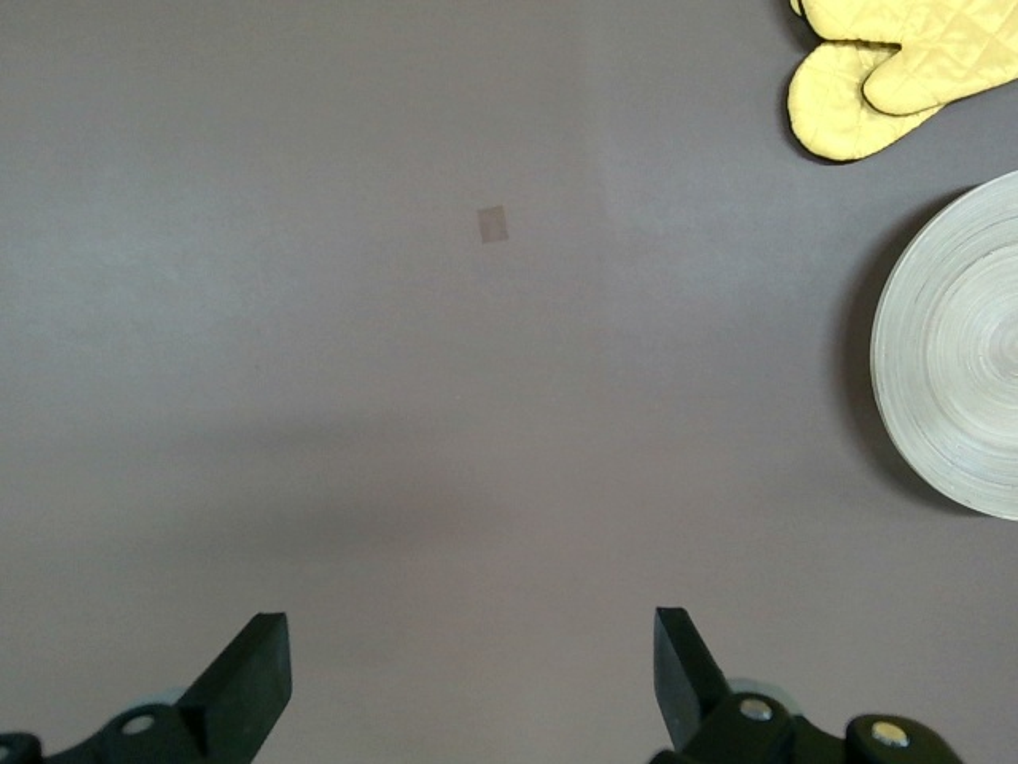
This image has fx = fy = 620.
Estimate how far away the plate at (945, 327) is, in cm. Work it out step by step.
Real span ≈ 23.9 cm
Edges: (944, 209), (944, 492)
Apparent span = 492 − 209 = 283 px
Depth = focal length × real span ÷ apparent span = 620 × 23.9 ÷ 283 = 52.4 cm
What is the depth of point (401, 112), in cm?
53.7
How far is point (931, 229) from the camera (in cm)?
50.3
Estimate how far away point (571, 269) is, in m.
0.548
